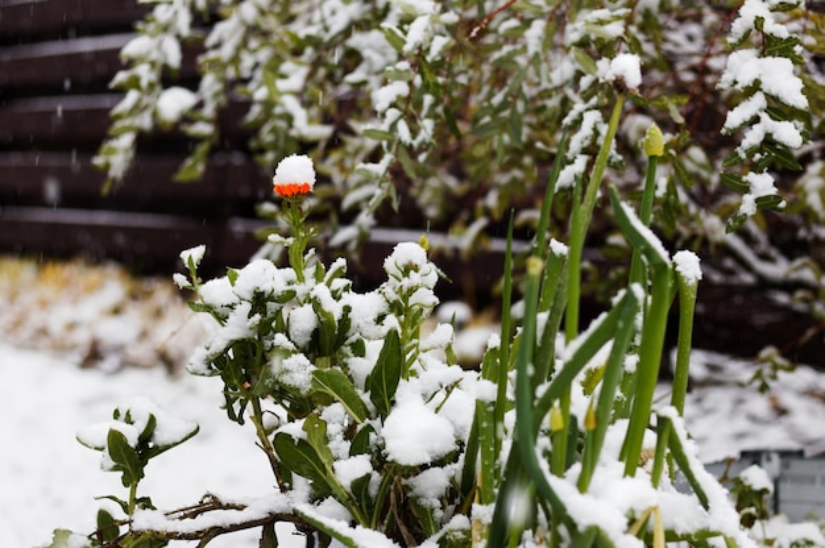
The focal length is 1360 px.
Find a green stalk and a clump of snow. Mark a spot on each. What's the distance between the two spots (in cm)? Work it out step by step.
Green stalk: at (585, 220), depth ~ 99.7 cm
Clump of snow: at (417, 434), depth ~ 107.9 cm
Offset in the image plane ~ 20.7 cm
Depth offset = 107.9 - 99.7 = 8.2 cm
Total distance = sqrt(offset in the image plane**2 + depth offset**2) = sqrt(20.7**2 + 8.2**2) = 22.3 cm
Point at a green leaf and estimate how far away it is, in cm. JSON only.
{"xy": [386, 374], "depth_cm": 112.7}
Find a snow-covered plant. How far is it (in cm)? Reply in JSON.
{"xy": [132, 456], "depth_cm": 119.6}
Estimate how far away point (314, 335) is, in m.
1.21
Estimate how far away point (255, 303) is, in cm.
117.8
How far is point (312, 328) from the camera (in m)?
1.20
